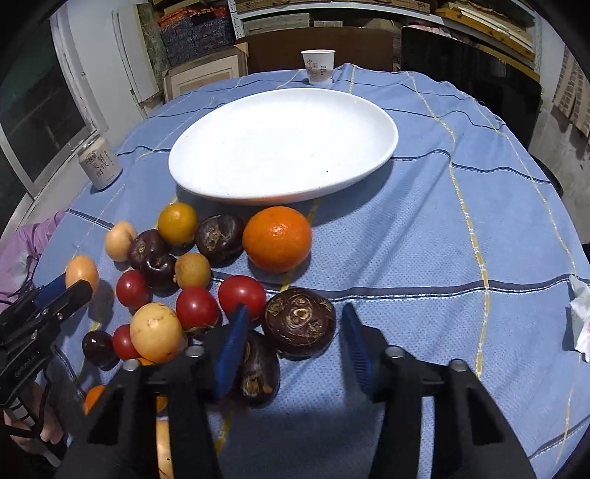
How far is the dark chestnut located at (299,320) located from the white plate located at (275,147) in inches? 7.9 in
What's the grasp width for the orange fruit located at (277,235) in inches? 1.7 in
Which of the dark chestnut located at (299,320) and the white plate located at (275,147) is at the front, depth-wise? The dark chestnut
